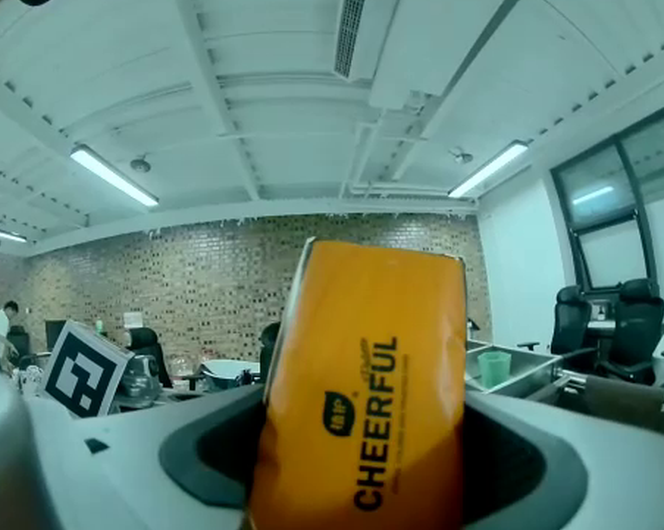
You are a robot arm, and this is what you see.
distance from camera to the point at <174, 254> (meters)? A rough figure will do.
2.8
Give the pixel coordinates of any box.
<362, 420>
